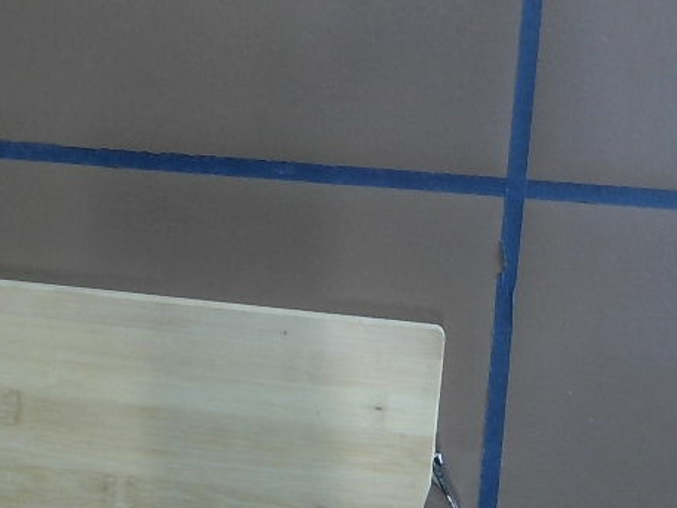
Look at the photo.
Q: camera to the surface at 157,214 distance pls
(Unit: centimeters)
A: It's 36.9 cm away.
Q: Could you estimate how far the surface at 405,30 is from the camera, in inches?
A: I'd say 14.0 in.
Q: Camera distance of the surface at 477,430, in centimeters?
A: Estimated at 36.1 cm.
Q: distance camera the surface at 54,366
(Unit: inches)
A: Its depth is about 14.3 in.
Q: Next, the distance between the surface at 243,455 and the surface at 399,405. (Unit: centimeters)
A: My estimate is 8.4 cm.
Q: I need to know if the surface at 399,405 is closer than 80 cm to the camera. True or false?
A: true
